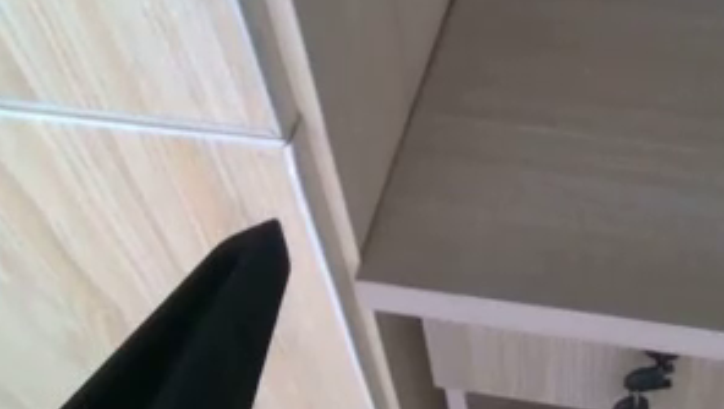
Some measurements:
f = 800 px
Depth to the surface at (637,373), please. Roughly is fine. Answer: 44 cm
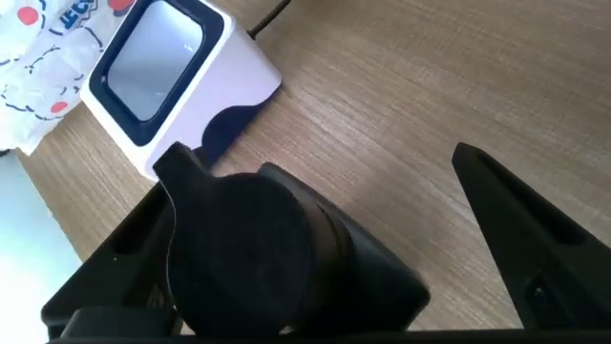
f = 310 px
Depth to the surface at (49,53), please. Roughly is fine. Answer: 26 cm
